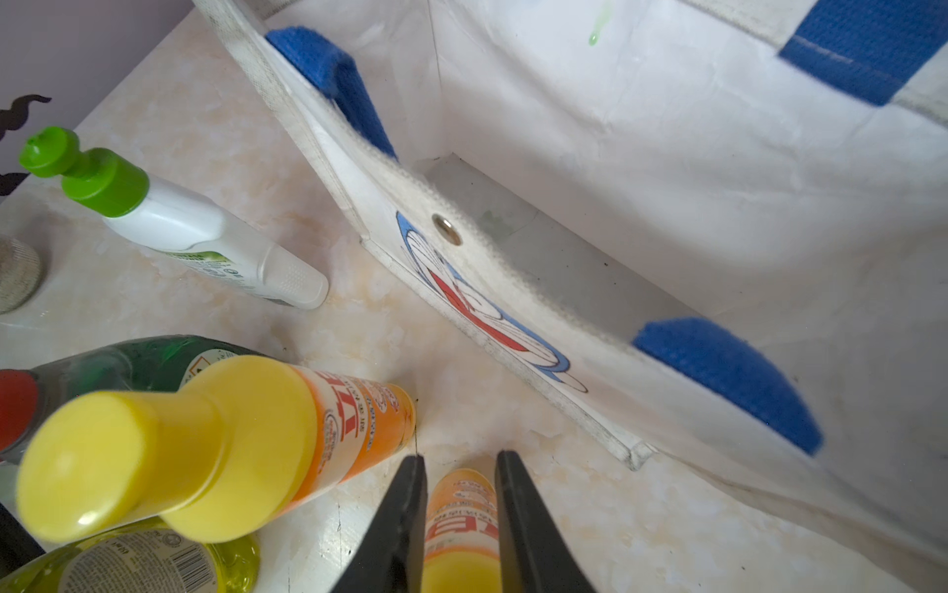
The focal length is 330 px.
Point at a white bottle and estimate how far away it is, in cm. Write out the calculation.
Location: (169, 219)
Edges: (160, 251), (190, 191)
Size in pixels = sqrt((190 - 160)^2 + (251 - 191)^2) = 67 px
Real size: about 4.1 cm
Depth = focal length * real size / size in pixels = 330 * 4.1 / 67 = 20.2 cm
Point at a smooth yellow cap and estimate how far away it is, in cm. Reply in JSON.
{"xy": [120, 458], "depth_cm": 7.1}
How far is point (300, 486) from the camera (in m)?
0.11
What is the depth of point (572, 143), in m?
0.24
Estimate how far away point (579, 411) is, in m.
0.28
